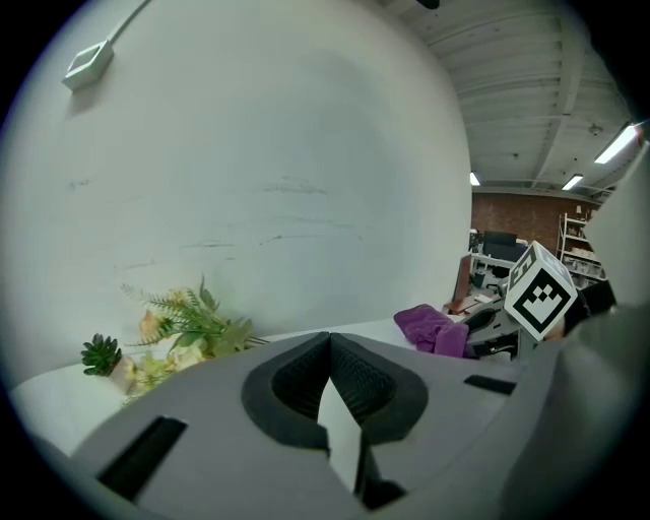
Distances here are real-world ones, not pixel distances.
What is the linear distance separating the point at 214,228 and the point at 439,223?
2.643 ft

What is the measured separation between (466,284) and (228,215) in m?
1.662

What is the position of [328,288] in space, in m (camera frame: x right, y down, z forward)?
(0.004, 0.068, 0.336)

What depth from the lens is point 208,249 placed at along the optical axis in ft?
0.675

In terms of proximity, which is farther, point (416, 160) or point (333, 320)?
point (416, 160)

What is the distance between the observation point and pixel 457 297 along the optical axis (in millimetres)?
1005

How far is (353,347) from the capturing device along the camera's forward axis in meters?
0.084

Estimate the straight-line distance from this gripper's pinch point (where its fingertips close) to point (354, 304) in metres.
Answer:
0.293

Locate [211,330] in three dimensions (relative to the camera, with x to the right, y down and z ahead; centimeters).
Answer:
(-14.4, 9.1, 15.5)

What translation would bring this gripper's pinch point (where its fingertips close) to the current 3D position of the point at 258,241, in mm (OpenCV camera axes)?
(-123, -83, 135)

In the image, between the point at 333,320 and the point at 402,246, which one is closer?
the point at 333,320

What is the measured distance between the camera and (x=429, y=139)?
0.476m

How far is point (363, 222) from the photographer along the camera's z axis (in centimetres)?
35.7

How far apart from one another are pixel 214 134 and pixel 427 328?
18.56 inches

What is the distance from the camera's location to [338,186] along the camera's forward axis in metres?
0.305

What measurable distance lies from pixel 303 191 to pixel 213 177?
153mm

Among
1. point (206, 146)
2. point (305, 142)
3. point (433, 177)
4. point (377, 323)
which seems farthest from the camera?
point (433, 177)

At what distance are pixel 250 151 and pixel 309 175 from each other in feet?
0.368

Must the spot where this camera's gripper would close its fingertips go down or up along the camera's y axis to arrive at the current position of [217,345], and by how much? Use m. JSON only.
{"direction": "down", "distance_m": 0.051}

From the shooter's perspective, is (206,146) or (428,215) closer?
(206,146)

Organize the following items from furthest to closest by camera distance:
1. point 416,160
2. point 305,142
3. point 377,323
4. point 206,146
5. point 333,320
point 416,160
point 333,320
point 377,323
point 305,142
point 206,146

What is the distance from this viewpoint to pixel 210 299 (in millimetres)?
172

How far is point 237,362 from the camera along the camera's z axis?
65mm

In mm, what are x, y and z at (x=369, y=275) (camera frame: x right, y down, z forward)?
(113, 46, 399)

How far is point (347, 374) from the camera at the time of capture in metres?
0.079

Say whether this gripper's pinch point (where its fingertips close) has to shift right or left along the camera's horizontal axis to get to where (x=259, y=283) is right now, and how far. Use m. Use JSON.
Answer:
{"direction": "left", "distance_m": 0.127}

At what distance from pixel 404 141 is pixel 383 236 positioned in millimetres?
333
